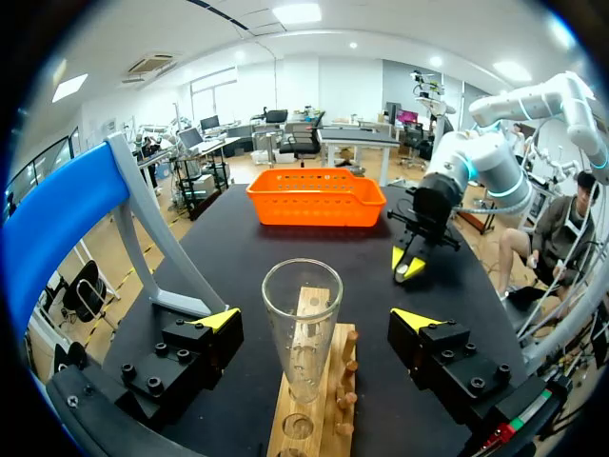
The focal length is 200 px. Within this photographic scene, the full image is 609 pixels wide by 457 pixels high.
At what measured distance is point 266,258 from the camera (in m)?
0.37

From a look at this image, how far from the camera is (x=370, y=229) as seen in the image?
43.5 cm

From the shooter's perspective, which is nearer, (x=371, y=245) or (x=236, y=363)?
(x=236, y=363)

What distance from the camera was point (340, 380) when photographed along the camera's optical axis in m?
0.18

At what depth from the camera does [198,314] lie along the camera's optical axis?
0.819 ft

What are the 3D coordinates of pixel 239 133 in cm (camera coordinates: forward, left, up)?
(441.7, 191.7, 267.8)

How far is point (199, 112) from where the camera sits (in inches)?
172.86

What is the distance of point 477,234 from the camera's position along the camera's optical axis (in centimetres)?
169.9

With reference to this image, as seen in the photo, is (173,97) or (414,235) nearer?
(414,235)

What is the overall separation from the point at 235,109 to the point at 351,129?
13.444ft

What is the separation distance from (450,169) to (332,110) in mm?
4948

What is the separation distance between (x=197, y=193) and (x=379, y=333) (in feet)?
8.55

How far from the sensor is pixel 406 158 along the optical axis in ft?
12.39

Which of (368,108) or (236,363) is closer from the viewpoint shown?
(236,363)

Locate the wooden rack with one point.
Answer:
[322, 419]

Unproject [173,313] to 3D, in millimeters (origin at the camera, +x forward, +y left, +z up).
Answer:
(255, 230, -123)

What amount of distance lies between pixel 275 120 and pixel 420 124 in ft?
11.52

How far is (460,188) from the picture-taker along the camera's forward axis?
28.6 cm

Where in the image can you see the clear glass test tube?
(303, 328)
